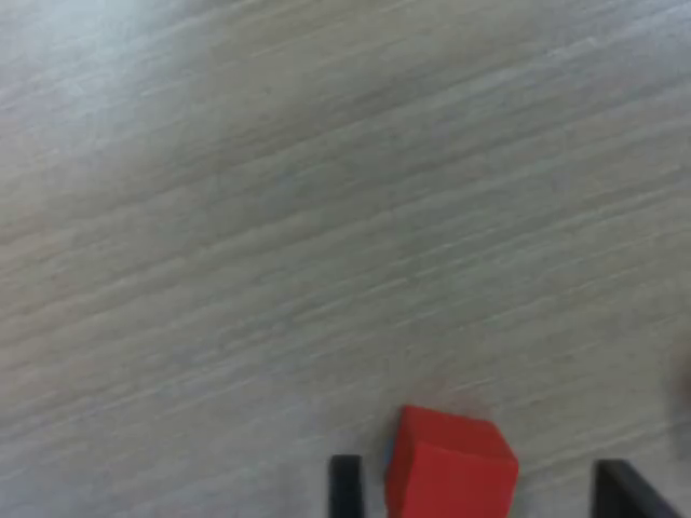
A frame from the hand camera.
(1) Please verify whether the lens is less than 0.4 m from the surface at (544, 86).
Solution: yes
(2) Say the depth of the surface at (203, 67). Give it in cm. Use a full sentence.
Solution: The surface at (203, 67) has a depth from the camera of 16.6 cm.
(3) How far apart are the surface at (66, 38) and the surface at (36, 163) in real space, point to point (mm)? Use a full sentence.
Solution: The Euclidean distance from the surface at (66, 38) to the surface at (36, 163) measures 32 mm.
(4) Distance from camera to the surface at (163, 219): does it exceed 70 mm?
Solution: yes
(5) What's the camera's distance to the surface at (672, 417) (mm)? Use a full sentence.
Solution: Relative to the camera, the surface at (672, 417) sits at a depth of 182 mm.
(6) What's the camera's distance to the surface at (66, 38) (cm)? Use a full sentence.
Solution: In camera coordinates, the surface at (66, 38) has a depth of 16.4 cm.
